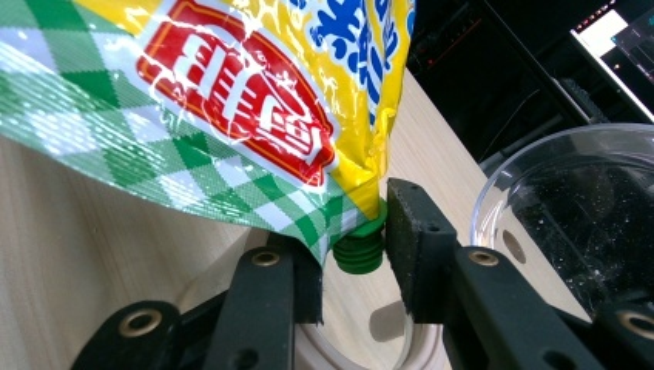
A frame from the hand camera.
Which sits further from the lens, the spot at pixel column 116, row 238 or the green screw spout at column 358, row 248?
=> the spot at pixel column 116, row 238
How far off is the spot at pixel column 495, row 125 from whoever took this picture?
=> 181.3 cm
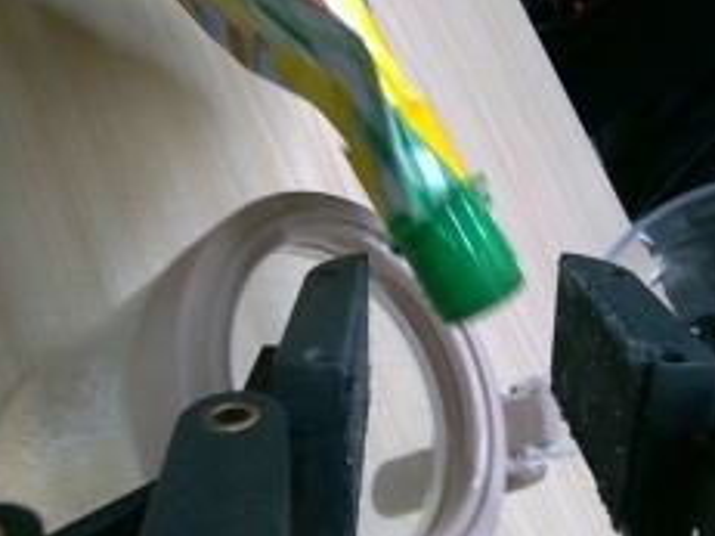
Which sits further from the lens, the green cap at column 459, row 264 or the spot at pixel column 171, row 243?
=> the spot at pixel column 171, row 243
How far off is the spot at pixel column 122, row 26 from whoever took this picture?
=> 25.1 cm
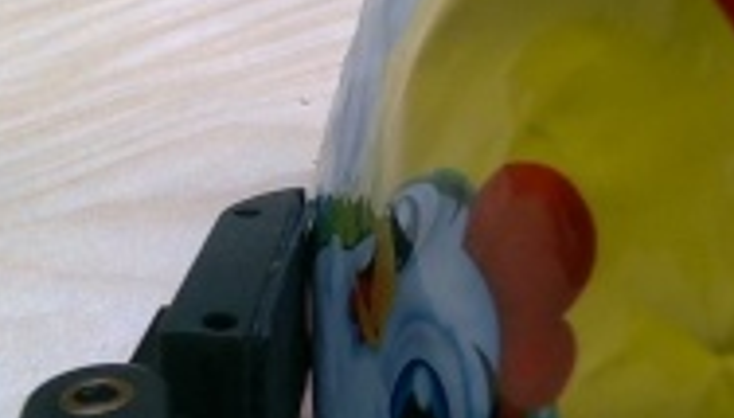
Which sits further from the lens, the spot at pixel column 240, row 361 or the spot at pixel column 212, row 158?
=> the spot at pixel column 212, row 158
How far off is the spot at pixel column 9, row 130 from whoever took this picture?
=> 17.7 cm
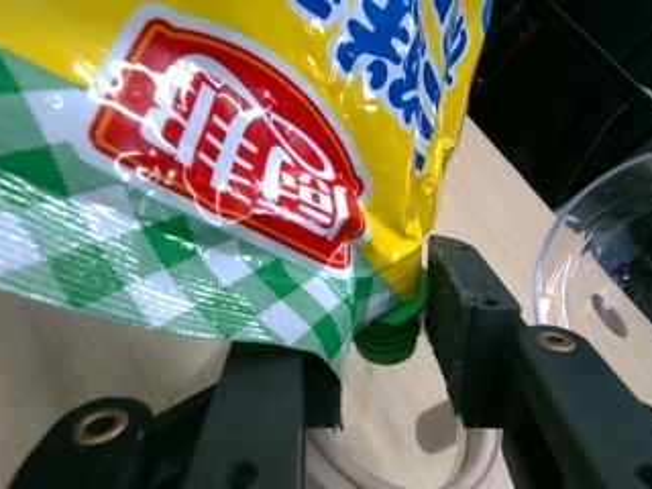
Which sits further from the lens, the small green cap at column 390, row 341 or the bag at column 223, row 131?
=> the small green cap
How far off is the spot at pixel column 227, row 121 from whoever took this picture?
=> 6.3 cm
